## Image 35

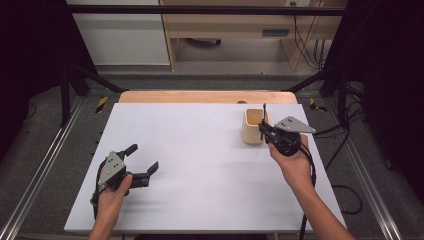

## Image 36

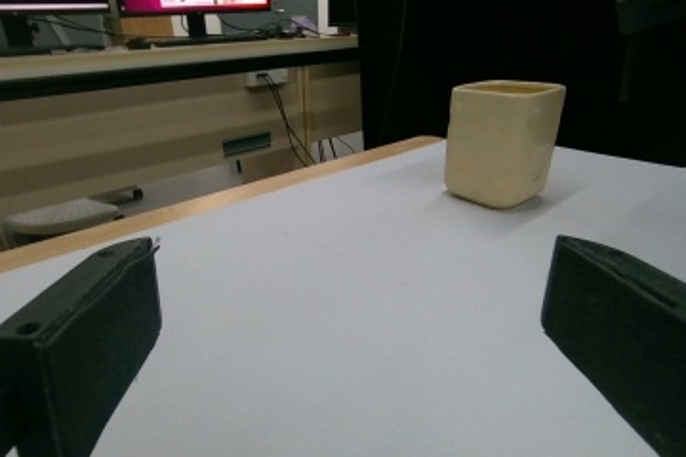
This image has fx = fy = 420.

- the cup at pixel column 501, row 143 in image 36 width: 9.8 cm.
